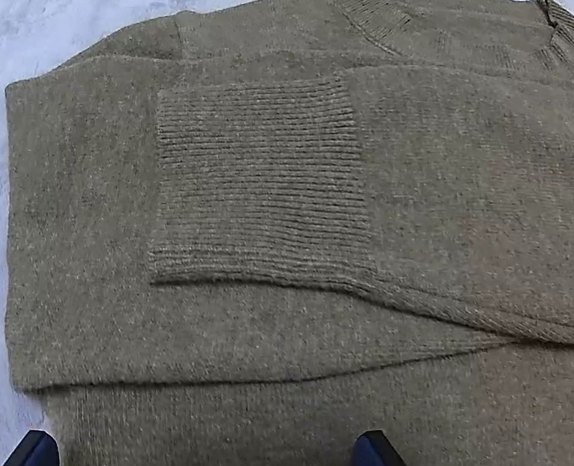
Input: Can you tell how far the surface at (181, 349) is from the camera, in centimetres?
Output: Somewhere near 12.7 centimetres.
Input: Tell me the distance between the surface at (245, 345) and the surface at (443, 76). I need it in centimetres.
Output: My estimate is 15.2 centimetres.
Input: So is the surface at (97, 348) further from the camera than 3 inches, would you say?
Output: yes
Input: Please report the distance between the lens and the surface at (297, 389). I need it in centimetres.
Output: Around 12.6 centimetres.
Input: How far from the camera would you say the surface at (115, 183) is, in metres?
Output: It's 0.154 metres away.
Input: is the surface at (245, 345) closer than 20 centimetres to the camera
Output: yes
